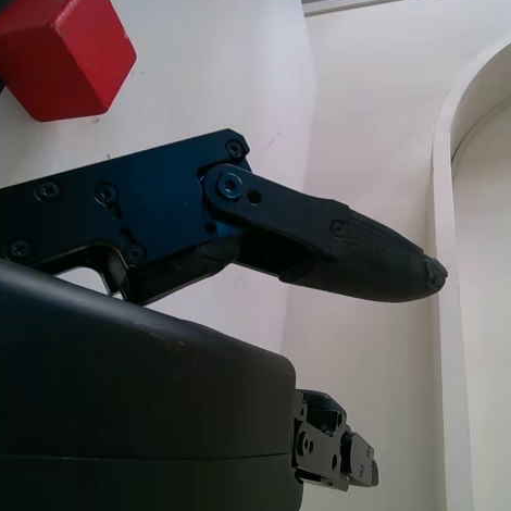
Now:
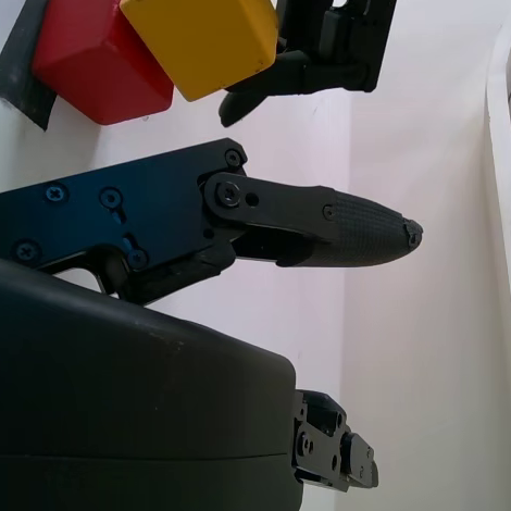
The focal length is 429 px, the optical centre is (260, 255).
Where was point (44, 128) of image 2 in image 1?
out of view
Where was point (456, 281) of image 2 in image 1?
[392, 320]
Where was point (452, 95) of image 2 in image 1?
[403, 148]
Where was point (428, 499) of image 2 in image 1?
out of view
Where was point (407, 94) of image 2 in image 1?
[363, 141]
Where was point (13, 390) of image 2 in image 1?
on the gripper
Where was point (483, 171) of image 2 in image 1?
[425, 220]
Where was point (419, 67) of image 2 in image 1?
[376, 119]
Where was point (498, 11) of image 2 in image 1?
[449, 79]
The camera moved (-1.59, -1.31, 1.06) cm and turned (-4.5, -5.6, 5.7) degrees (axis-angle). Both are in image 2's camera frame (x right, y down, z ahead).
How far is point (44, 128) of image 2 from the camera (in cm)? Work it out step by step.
Match in image 1: out of view, so can't triangulate
Depth by eye: about 19.9 cm
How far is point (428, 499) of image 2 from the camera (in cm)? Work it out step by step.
Match in image 1: out of view, so can't triangulate
Depth by eye: about 53.0 cm
